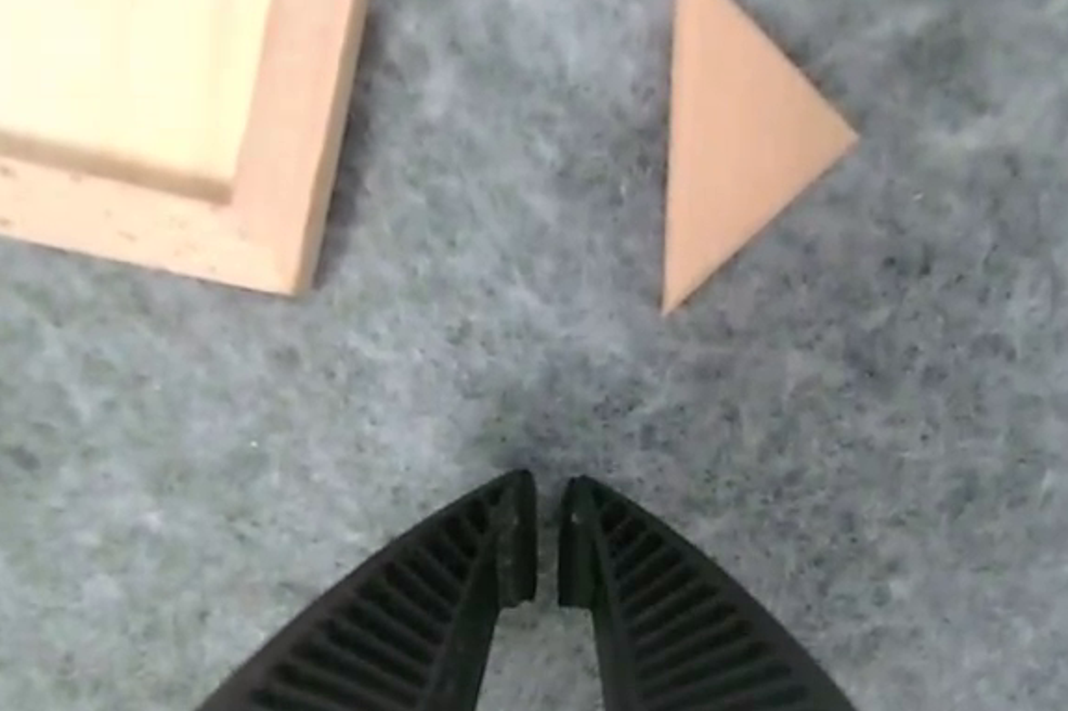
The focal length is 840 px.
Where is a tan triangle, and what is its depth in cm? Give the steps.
Pixel: (734, 127)
Endpoints: (670, 129), (857, 137)
Size in the image = sqrt((857 - 670)**2 + (137 - 129)**2) = 187 px
True size ~ 2.5 cm
Distance = focal length * true size / size in the image = 840 * 2.5 / 187 = 11.2 cm
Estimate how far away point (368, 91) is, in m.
0.12
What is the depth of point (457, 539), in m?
0.11
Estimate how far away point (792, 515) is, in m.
0.13
